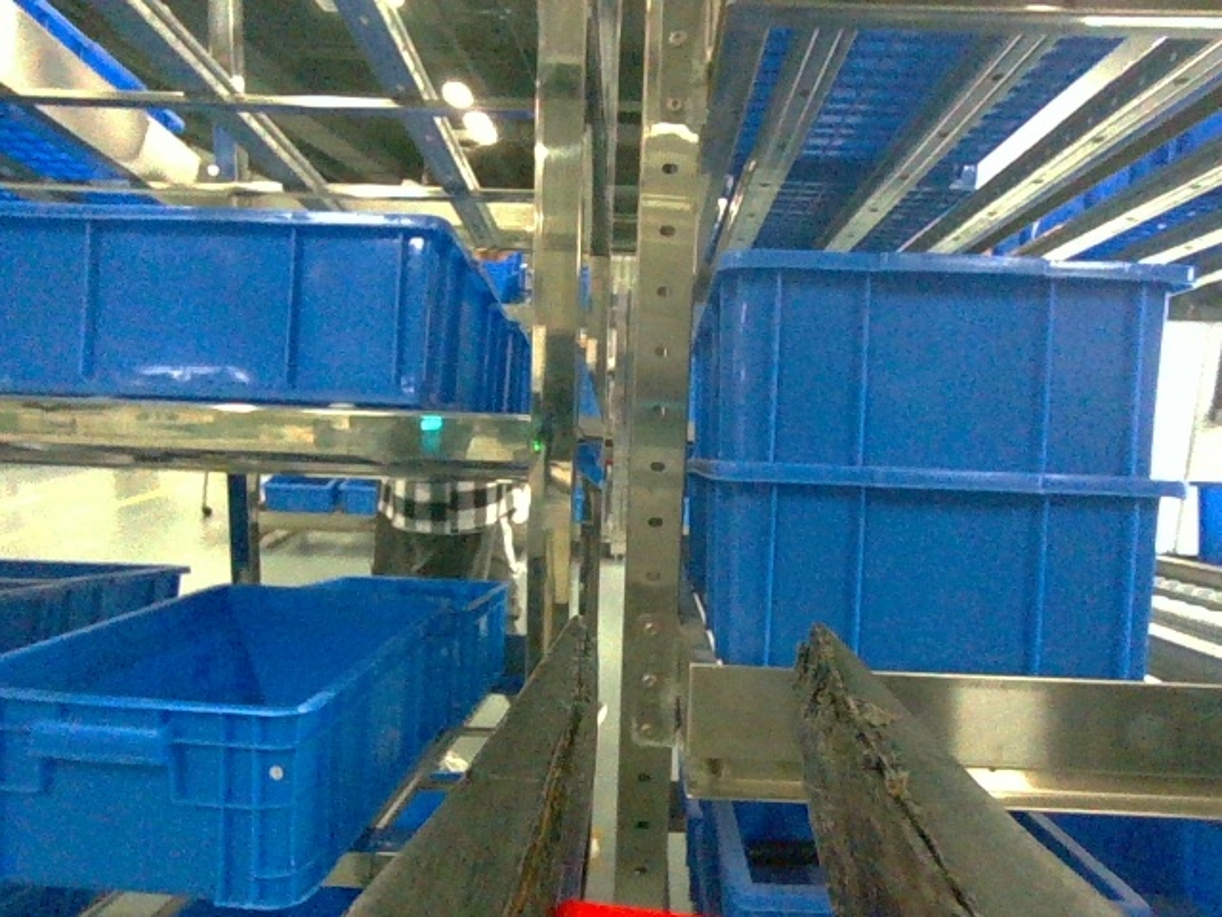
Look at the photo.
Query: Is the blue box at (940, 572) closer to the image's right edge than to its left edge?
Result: Yes.
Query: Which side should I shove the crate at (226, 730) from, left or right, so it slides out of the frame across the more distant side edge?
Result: Left.
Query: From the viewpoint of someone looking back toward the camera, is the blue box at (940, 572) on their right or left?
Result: Left.
